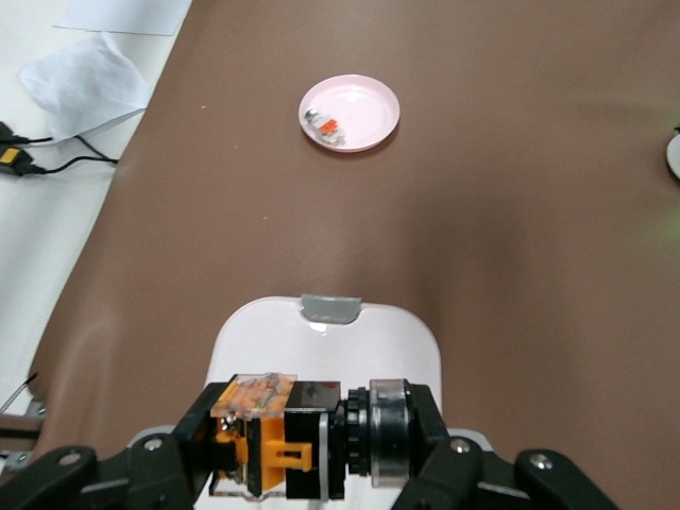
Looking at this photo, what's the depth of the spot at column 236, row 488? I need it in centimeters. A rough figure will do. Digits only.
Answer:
13
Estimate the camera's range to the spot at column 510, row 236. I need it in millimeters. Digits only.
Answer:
649
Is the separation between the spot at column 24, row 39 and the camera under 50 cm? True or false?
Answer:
False
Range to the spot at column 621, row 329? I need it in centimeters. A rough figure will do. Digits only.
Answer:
58
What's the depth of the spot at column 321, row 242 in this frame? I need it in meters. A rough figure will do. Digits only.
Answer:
0.66
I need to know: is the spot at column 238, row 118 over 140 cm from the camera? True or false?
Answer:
False
